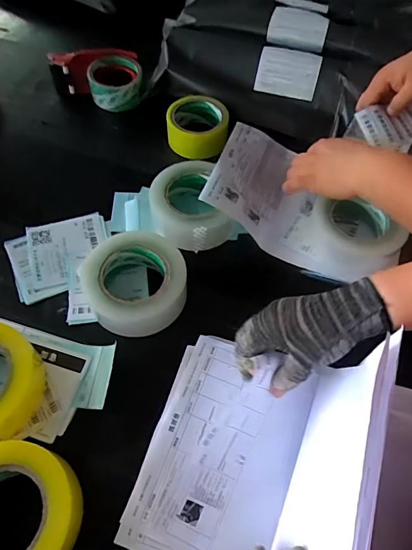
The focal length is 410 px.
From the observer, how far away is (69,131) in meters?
0.681

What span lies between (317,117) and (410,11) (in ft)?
1.148

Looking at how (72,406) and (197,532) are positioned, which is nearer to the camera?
(197,532)

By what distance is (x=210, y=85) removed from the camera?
70.4 cm

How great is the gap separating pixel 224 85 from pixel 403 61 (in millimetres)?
281

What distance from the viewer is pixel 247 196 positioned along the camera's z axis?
57.1cm

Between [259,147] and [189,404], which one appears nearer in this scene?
[189,404]

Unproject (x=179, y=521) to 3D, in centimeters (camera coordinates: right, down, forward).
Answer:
(-2.6, 23.6, 39.0)

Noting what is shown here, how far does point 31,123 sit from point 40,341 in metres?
0.404

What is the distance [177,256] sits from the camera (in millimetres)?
506

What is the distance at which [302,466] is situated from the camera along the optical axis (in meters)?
0.419

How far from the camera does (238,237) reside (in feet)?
1.916

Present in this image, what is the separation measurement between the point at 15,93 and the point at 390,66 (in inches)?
24.66

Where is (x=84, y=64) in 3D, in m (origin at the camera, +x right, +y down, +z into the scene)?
(-0.217, -0.378, 0.731)

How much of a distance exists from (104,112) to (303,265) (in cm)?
44.8

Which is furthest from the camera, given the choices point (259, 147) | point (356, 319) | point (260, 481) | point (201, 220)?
point (259, 147)

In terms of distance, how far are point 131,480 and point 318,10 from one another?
84.1 cm

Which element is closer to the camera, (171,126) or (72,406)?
(72,406)

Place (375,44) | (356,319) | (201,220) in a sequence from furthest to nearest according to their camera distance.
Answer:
(375,44) > (201,220) > (356,319)

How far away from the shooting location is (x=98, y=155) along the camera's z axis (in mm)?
645

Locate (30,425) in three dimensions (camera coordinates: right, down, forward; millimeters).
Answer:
(-190, 162, 440)

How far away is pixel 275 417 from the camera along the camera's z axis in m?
0.432

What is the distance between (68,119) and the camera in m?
0.709
